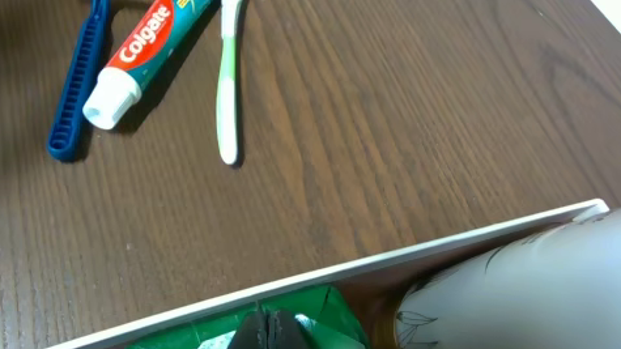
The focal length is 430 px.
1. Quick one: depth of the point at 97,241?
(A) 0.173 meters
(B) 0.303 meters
A
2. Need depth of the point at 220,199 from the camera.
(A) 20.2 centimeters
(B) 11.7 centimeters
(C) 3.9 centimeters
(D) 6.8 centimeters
A
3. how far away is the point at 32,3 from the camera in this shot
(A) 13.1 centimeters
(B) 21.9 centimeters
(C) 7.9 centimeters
B
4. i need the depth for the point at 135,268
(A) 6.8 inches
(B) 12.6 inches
A
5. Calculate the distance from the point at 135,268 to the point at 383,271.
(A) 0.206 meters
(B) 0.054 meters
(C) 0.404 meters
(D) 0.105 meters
D
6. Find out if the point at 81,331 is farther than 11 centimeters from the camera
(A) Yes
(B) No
A
